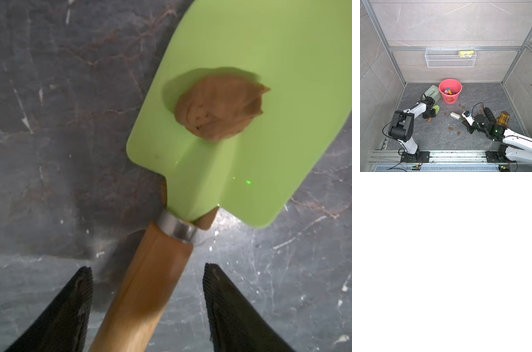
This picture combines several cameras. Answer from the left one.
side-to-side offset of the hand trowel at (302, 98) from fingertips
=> 6.4 cm to the right
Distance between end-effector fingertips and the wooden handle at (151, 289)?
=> approx. 1.2 cm
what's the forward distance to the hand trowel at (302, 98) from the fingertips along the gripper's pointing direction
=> approx. 2.3 cm
